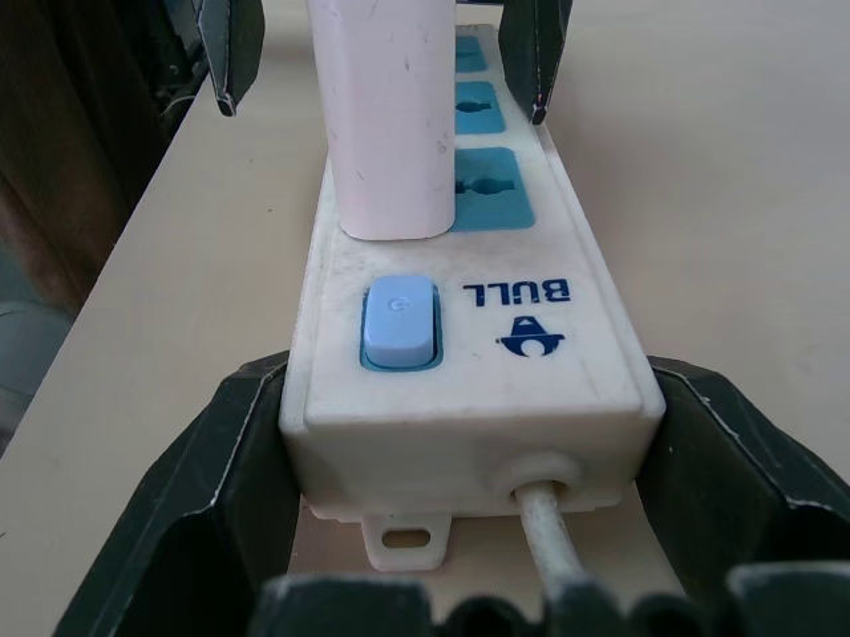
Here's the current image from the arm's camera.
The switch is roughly 11 mm across.
